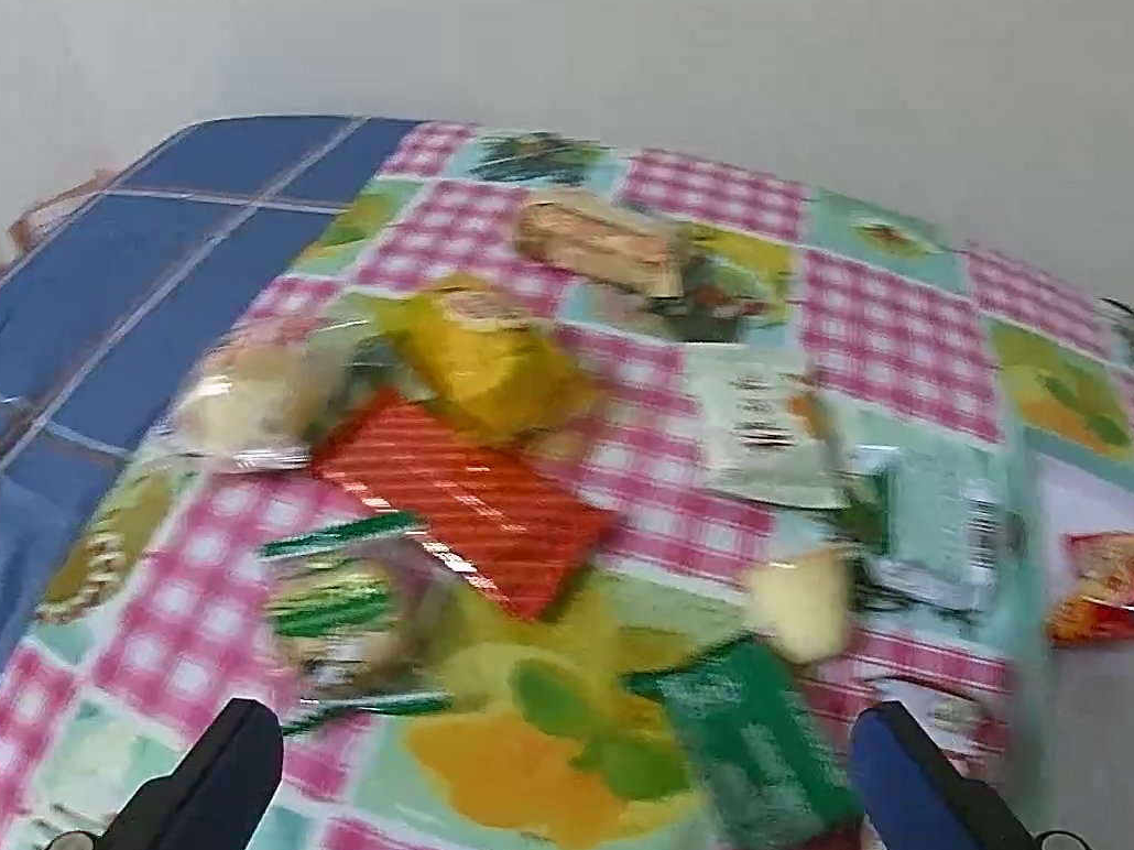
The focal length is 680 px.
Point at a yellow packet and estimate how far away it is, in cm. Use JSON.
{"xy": [488, 364], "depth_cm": 26.0}
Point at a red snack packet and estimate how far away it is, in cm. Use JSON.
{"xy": [500, 524], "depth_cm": 25.3}
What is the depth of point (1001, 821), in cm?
6.8
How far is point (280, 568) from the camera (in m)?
0.25
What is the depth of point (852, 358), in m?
0.33
